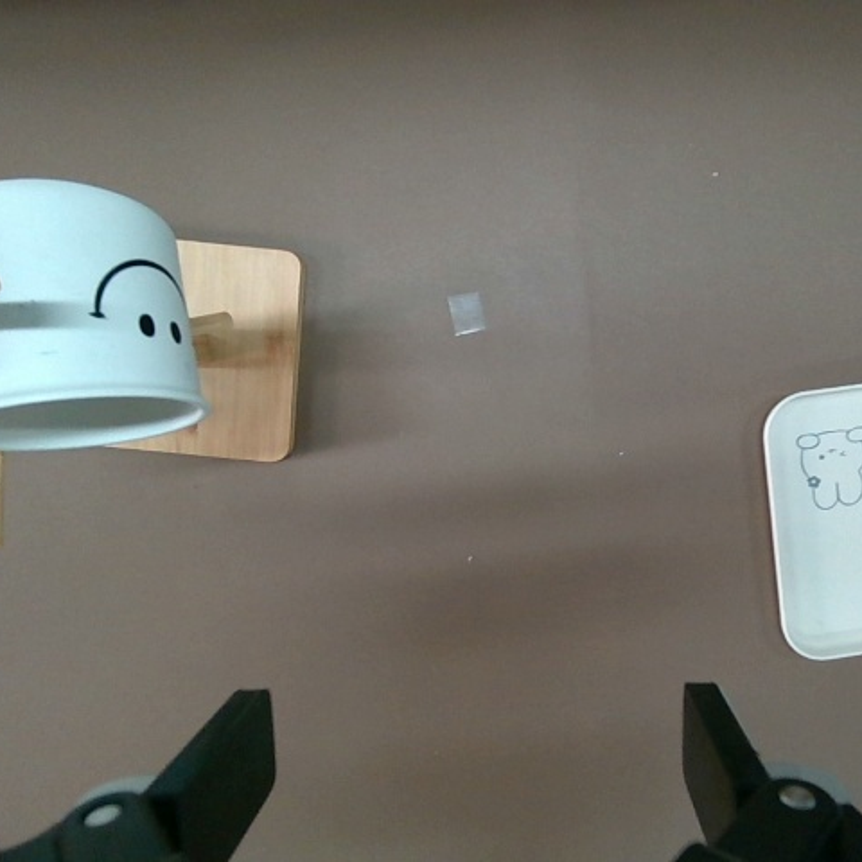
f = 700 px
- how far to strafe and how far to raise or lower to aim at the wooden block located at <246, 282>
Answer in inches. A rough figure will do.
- 8 inches left, 6 inches up
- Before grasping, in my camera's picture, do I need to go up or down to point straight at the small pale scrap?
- Up
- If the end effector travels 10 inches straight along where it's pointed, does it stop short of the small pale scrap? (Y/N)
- Y
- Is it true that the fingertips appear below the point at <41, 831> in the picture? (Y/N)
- N
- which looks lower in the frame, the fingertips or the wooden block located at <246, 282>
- The fingertips
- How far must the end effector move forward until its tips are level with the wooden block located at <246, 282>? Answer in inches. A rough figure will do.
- 14 inches
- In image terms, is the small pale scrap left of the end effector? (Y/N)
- Y
